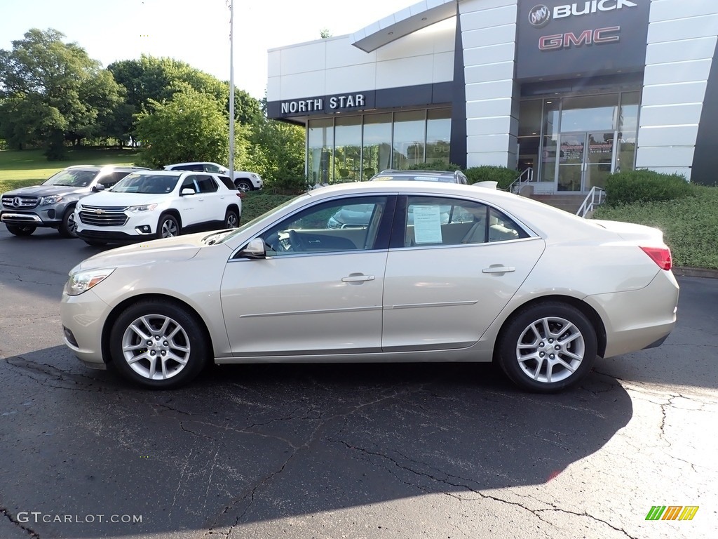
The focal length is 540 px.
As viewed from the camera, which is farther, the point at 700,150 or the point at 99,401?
the point at 700,150

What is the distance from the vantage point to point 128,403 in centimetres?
397

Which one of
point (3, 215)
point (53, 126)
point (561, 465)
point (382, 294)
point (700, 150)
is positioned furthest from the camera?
point (53, 126)

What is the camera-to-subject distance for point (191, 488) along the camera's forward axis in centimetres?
293

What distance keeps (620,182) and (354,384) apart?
12.8 meters

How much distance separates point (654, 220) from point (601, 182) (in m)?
7.80

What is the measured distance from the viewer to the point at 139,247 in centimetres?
463

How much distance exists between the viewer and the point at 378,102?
21656 millimetres

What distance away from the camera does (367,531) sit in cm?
261

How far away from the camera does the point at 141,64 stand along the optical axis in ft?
260

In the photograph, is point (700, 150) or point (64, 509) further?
point (700, 150)

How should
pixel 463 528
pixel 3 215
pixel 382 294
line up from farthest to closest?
pixel 3 215 → pixel 382 294 → pixel 463 528

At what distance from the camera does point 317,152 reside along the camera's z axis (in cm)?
2594

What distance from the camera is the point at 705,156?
52.5ft

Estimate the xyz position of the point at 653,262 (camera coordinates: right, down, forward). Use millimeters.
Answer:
(2256, -51, 4156)

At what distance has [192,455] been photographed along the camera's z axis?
3270 millimetres

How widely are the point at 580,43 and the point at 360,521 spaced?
17.9m

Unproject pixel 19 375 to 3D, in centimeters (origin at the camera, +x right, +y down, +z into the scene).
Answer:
(-280, 87, 447)

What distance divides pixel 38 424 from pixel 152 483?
1.21 metres

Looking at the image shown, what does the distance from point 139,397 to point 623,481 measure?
130 inches

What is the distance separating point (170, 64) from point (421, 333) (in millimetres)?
84350

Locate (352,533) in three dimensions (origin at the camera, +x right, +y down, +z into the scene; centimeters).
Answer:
(-3, 126, 260)
